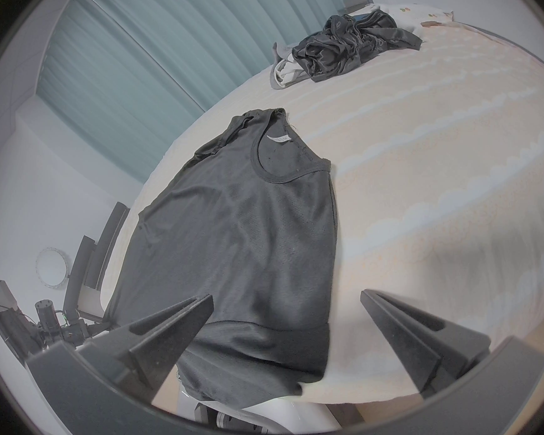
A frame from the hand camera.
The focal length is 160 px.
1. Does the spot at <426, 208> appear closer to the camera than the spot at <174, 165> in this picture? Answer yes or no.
Yes
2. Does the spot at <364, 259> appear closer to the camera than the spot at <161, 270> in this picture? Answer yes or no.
Yes
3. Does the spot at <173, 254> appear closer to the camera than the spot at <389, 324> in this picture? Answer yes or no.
No
